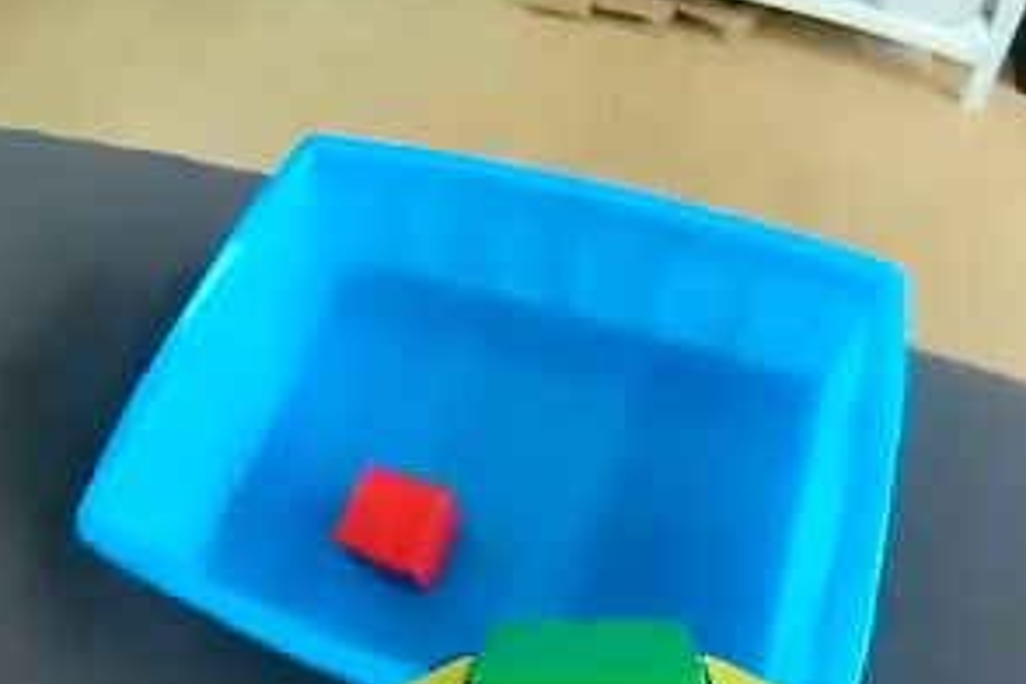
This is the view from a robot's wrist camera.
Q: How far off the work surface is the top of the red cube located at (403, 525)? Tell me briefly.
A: Its top is 3.6 cm up.
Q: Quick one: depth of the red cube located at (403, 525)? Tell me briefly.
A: 22.7 cm or so.
